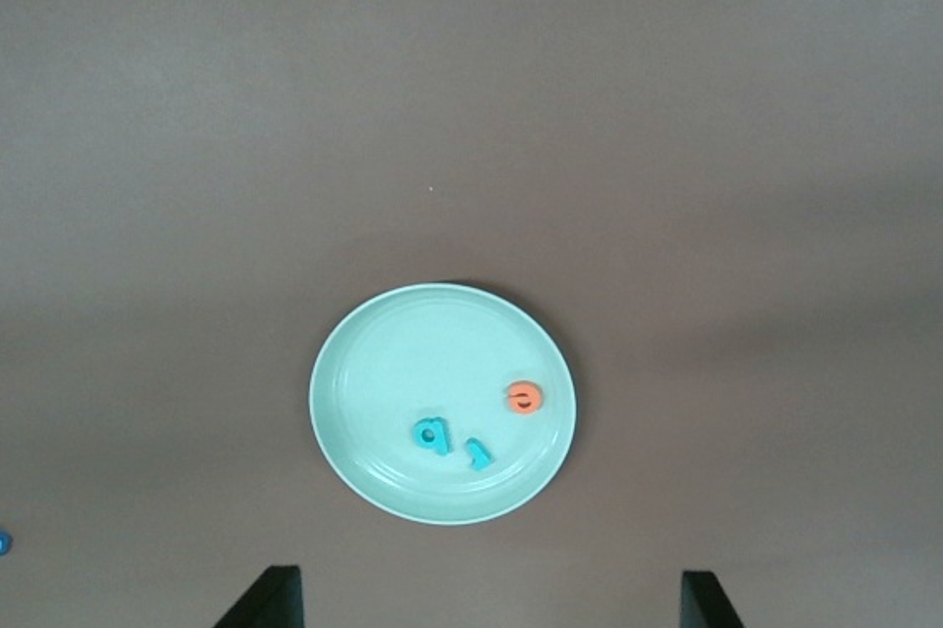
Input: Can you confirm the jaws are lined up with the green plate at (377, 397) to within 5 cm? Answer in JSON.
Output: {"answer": false}
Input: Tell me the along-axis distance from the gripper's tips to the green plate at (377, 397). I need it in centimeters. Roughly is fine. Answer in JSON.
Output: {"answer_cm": 34}
